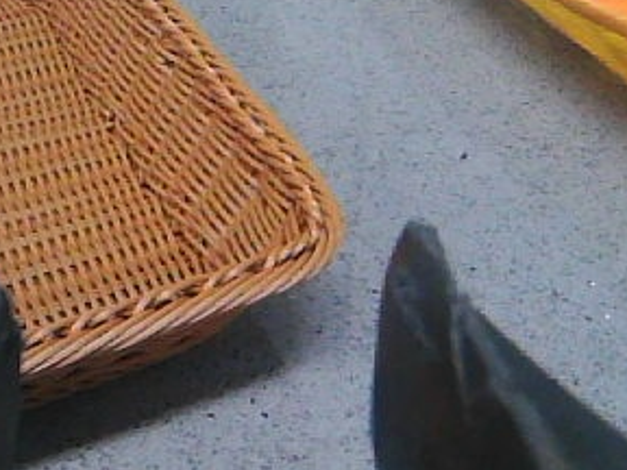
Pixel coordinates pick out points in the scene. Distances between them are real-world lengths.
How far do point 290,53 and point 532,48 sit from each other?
13.3 centimetres

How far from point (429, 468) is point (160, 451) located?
0.292 m

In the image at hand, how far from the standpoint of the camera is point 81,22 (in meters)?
0.537

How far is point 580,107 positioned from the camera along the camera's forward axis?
1.827 ft

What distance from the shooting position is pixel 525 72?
0.579 meters

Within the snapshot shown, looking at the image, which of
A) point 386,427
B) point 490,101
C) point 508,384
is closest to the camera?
point 508,384

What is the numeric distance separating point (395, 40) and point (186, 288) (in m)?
0.289

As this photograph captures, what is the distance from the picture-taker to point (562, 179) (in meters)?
0.513

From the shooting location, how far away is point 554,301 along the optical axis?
45.4 cm

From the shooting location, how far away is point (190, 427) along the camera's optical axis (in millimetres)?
393

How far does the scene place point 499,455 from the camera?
0.091 meters

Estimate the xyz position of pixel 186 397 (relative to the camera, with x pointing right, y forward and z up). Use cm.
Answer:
(-4.7, 40.3, -6.0)

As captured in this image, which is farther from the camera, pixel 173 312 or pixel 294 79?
pixel 294 79

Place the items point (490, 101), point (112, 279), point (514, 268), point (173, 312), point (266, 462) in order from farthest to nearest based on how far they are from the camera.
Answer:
1. point (490, 101)
2. point (514, 268)
3. point (112, 279)
4. point (266, 462)
5. point (173, 312)

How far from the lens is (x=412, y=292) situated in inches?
4.46

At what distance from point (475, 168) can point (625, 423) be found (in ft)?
0.483

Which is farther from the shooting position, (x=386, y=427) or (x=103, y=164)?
(x=103, y=164)

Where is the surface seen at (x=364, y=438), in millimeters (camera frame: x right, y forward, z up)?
(18, 397, -72)

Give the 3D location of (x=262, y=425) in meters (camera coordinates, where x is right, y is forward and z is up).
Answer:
(-0.019, 0.397, -0.068)

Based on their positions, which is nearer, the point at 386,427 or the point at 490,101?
the point at 386,427

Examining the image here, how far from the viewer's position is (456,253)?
0.472 metres

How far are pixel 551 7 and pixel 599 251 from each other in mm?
142

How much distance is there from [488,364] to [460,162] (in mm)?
428
